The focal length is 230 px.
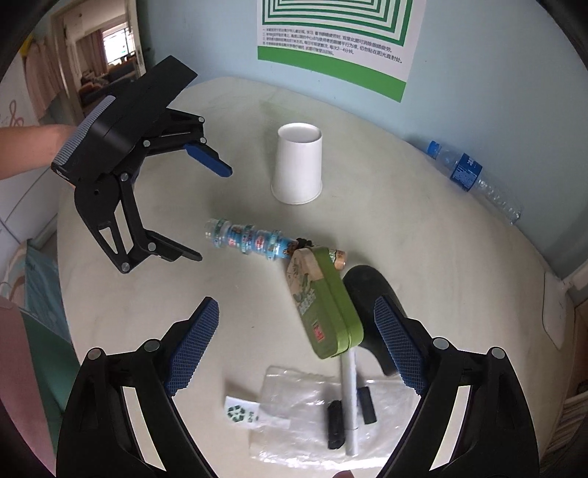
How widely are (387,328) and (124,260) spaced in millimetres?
176

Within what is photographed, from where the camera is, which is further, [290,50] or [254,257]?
[290,50]

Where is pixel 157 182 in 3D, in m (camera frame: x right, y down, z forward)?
(-0.229, -0.095, 0.311)

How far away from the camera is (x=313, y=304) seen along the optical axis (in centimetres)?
17.2

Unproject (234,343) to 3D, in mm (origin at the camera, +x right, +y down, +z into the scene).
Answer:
(-58, 97, 190)

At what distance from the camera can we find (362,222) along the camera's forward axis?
28.0cm

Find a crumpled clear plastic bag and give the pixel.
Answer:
(312,411)

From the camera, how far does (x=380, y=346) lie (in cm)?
15.4

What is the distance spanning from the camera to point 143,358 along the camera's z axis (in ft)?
0.187

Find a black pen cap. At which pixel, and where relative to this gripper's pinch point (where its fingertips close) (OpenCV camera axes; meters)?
(336,423), offset (0.033, 0.119, 0.014)

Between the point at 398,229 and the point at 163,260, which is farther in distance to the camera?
the point at 398,229

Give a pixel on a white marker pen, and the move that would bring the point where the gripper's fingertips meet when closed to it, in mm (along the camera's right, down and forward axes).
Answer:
(348, 397), offset (44, 99, 27)

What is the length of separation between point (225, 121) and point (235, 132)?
2.73 inches

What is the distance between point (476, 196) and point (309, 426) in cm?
45.5

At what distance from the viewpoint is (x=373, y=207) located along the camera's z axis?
296 millimetres

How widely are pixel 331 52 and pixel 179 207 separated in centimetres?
49.0

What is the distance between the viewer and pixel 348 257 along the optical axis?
0.818 ft

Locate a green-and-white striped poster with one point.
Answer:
(338, 33)

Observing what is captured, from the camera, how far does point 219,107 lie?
1.568 feet

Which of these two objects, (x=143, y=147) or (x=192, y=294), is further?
(x=192, y=294)

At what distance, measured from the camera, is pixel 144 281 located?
0.217 meters
